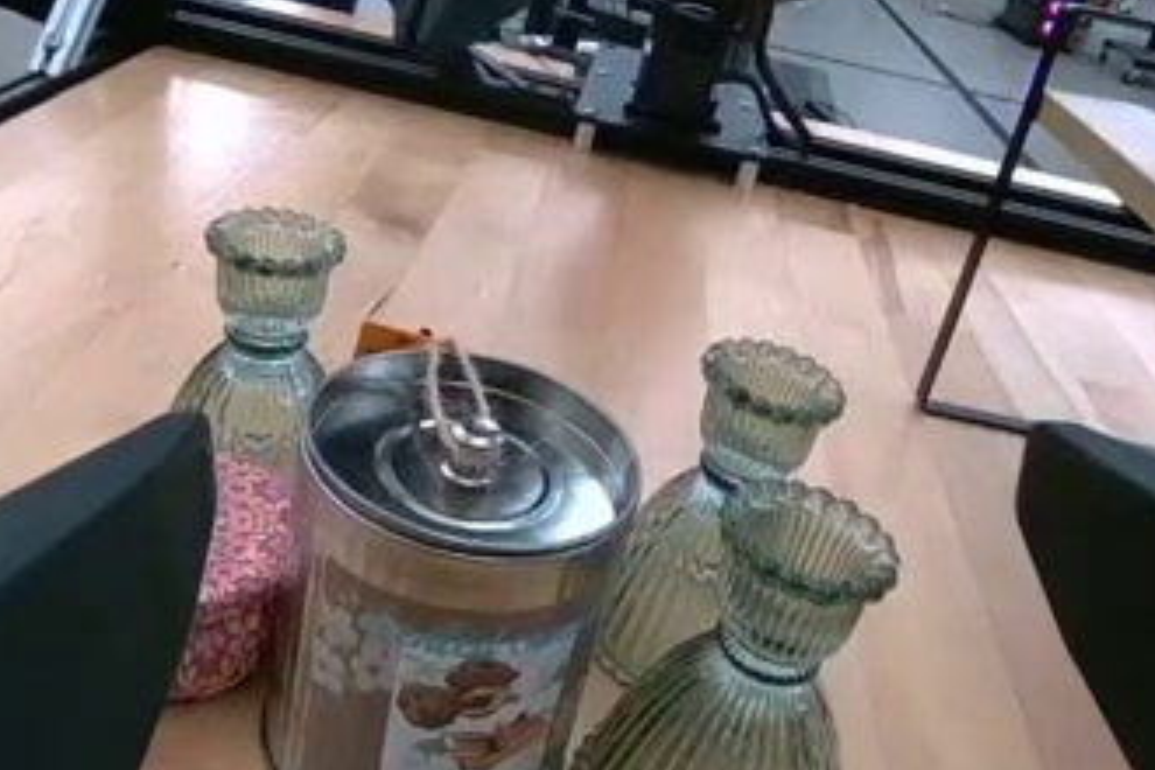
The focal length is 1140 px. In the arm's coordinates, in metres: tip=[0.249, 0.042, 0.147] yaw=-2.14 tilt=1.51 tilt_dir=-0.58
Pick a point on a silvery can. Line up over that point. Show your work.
Silvery can: pixel (470, 470)
Spot straight below the gripper: below the image
Offset right in the image ≈ -0.009 m
Offset up in the image ≈ 0.103 m
Image right, in the arm's axes = (cos(yaw), sin(yaw)) = (cos(-2.14), sin(-2.14)) = (-0.539, -0.842)
Image up, in the arm's axes = (-sin(yaw), cos(yaw)) = (0.842, -0.539)
Move = offset right * image right + offset up * image up = -0.009 * (-0.539, -0.842) + 0.103 * (0.842, -0.539) = (0.092, -0.048) m
Goal = tip + move = (0.249, 0.042) + (0.092, -0.048) = (0.341, -0.006) m
Length of the move = sqrt(0.092^2 + (-0.048)^2) = 0.104 m
Lined up before the move (within 0.02 m)? 0.104 >= 0.02, so no
